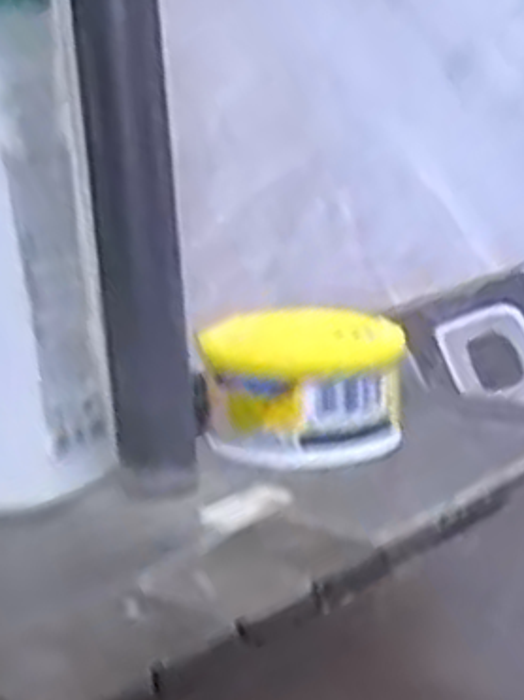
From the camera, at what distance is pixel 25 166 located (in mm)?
383

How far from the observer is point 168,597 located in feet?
1.09

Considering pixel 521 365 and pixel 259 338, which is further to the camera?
pixel 521 365

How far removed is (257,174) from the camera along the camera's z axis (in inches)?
21.17

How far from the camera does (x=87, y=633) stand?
0.31 m

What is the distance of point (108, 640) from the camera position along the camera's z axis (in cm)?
30.8

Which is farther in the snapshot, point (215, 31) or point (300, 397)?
point (215, 31)

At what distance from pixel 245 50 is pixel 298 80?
4.7cm

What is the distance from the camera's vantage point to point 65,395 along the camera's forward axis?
1.338 ft

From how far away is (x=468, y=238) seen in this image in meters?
0.69

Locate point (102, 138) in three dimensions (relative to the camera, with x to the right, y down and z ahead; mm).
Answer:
(-44, -59, 390)

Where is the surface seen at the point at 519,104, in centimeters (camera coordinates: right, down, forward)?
(13.4, -12.6, 69.7)

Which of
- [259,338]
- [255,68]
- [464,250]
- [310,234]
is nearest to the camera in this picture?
[259,338]

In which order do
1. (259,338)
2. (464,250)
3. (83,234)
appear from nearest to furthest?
(83,234) → (259,338) → (464,250)

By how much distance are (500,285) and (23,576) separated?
428 mm

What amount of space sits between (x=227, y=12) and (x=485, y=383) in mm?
293

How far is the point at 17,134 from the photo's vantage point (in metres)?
0.38

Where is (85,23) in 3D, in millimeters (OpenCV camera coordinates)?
(-46, -86, 376)

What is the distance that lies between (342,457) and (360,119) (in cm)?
21.5

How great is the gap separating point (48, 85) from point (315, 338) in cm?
11.4

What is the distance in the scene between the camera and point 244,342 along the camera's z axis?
438mm

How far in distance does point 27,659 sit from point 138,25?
7.16 inches

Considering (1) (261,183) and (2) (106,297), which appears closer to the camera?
(2) (106,297)
